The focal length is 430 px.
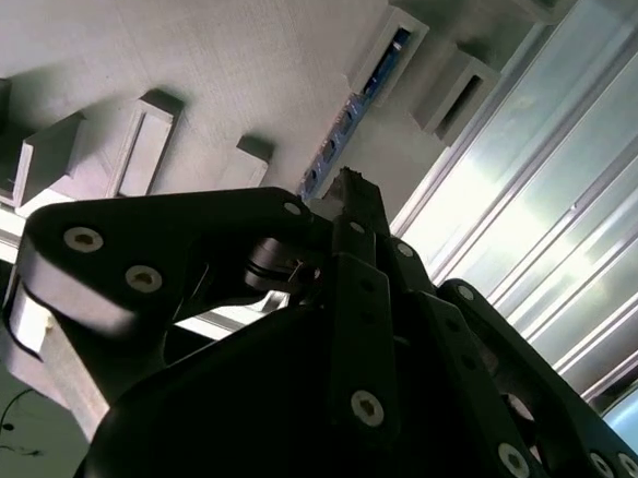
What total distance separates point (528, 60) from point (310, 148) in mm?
108

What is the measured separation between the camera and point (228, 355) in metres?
0.074

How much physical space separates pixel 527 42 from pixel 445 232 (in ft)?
0.336

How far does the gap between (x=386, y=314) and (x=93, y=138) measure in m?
0.184

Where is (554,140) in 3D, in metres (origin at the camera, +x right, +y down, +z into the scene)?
(0.118, -0.049, 0.213)

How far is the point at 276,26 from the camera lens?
18.2 centimetres

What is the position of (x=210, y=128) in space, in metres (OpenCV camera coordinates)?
(-0.052, -0.053, 0.206)

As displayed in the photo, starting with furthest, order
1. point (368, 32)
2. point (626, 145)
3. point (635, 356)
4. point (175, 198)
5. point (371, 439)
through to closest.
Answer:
1. point (635, 356)
2. point (626, 145)
3. point (368, 32)
4. point (175, 198)
5. point (371, 439)

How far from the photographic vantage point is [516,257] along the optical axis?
0.250 metres

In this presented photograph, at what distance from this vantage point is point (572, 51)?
0.191m

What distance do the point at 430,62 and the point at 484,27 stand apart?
2.6 cm

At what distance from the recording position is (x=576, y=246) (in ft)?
0.807

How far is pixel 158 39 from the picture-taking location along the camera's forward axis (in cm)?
18.5

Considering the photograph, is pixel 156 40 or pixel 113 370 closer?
pixel 113 370

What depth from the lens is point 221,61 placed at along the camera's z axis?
0.189m

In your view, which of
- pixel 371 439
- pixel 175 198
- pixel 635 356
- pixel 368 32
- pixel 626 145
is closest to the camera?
pixel 371 439

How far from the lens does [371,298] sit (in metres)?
0.093

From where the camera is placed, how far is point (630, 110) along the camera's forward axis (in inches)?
8.05

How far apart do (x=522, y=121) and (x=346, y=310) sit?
6.69 inches

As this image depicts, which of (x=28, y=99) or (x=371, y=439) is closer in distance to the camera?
(x=371, y=439)

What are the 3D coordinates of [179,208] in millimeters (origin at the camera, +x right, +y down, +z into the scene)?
(-31, -7, 96)

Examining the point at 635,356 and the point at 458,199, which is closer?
the point at 458,199

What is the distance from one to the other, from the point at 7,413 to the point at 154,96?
5.693 ft
